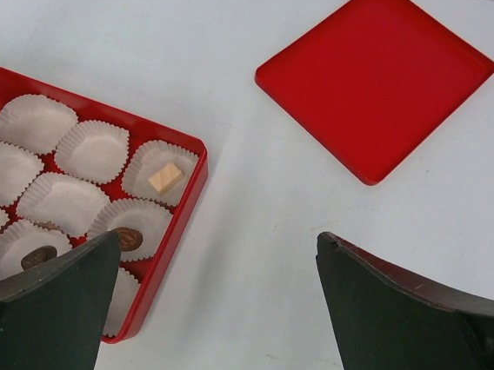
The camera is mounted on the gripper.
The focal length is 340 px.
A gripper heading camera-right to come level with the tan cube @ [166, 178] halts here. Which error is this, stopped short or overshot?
overshot
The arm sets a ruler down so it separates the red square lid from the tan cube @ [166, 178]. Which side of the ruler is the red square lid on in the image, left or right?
right
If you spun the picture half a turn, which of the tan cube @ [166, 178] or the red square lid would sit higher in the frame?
the tan cube
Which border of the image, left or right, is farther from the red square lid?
left
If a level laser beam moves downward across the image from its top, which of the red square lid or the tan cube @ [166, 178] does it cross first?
the red square lid
